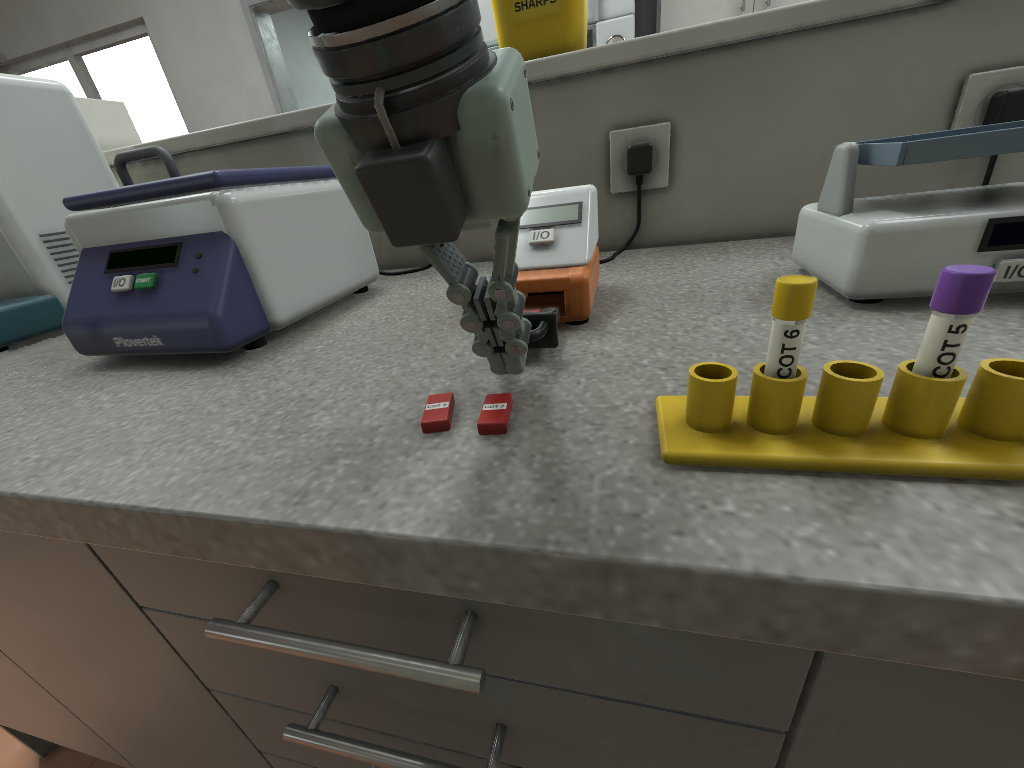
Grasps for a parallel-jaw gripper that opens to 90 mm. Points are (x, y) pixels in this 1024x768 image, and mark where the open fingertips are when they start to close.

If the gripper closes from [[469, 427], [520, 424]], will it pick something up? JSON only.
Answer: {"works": true}

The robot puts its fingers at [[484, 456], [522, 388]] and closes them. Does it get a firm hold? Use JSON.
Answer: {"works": true}

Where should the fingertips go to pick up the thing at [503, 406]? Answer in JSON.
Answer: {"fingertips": [[465, 419], [527, 414]]}

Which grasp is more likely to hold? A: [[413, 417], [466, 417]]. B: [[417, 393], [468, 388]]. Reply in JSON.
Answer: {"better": "A", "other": "misses"}

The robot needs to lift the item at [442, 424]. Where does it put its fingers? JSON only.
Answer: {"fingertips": [[411, 418], [468, 411]]}

